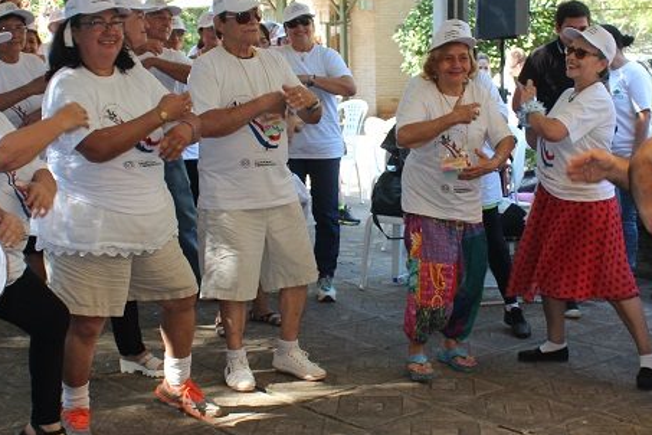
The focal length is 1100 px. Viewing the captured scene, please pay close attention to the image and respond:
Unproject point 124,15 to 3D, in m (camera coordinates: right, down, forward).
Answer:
(-0.85, -0.86, 4.73)

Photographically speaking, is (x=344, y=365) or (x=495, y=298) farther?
(x=495, y=298)

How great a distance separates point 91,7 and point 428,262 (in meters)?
2.13

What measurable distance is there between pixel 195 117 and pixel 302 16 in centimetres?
286

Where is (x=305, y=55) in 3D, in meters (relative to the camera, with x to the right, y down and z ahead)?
(-0.14, -1.11, 7.60)

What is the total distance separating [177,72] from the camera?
23.5 feet

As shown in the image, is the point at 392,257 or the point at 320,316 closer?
the point at 320,316

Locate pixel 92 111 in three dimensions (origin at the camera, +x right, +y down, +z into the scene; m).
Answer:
(-0.95, -0.43, 4.53)

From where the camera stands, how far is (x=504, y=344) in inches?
252

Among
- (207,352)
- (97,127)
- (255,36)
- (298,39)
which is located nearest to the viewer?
(97,127)

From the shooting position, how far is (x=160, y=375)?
585cm

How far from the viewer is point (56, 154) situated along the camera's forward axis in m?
4.74

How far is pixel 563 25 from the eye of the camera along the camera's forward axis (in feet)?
19.1

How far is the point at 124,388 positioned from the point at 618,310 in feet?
8.40

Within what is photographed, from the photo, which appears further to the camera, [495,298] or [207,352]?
[495,298]

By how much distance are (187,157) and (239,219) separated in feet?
7.81

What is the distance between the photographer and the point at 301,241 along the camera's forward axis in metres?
5.48

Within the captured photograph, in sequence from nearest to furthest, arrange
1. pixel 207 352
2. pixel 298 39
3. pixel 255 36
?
1. pixel 255 36
2. pixel 207 352
3. pixel 298 39

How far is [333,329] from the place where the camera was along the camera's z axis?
681 centimetres

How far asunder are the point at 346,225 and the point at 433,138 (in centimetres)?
509

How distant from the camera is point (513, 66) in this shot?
12559 millimetres

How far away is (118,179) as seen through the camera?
459 cm

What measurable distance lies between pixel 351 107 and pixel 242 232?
893 centimetres
